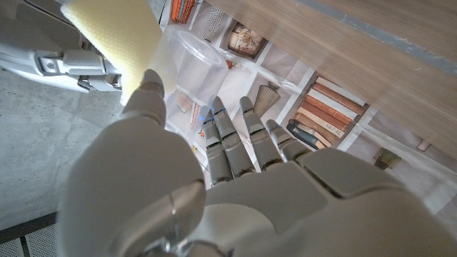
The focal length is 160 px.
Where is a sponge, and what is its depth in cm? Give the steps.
Pixel: (116, 22)
Edge pixels: (100, 50), (154, 15)
Size in pixels = √((154 − 100)² + (50 − 15)²) = 64 px
Real size ≈ 6.0 cm
Depth = focal length × real size / size in pixels = 160 × 6.0 / 64 = 15.0 cm
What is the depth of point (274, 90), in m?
0.496
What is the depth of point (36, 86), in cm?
64.4
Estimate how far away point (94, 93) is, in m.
0.816
